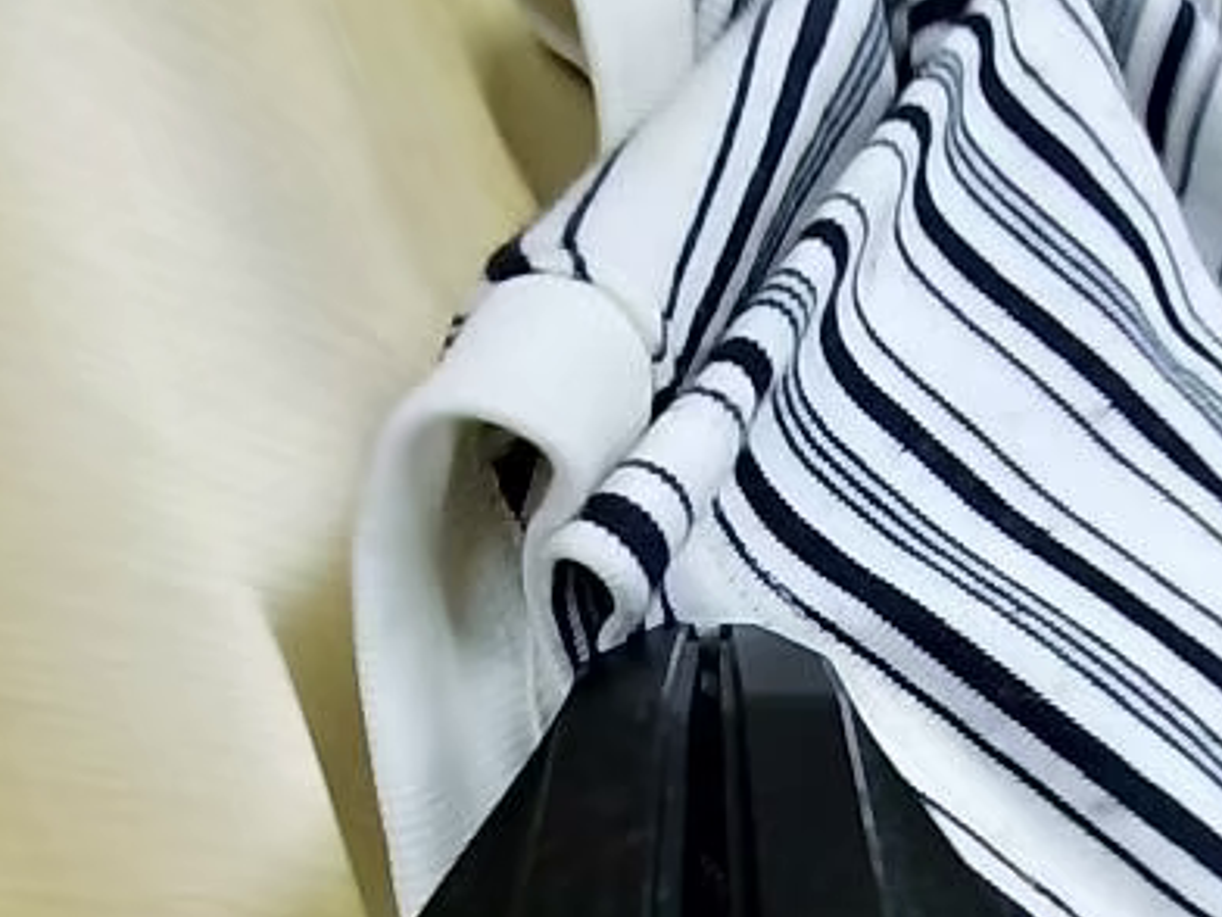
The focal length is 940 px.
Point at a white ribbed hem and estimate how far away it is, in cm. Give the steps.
Position in the image: (466, 675)
Opposite edges: (387, 850), (557, 280)
Span in the image = √((557 − 387)² + (850 − 280)²) = 595 px
Physical span ≈ 6.2 cm
Distance = focal length × physical span ÷ span in the image = 940 × 6.2 ÷ 595 = 9.8 cm
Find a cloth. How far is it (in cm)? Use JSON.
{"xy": [986, 332], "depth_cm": 13.1}
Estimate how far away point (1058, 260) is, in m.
0.140
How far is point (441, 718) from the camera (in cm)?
9.5
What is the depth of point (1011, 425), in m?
0.129
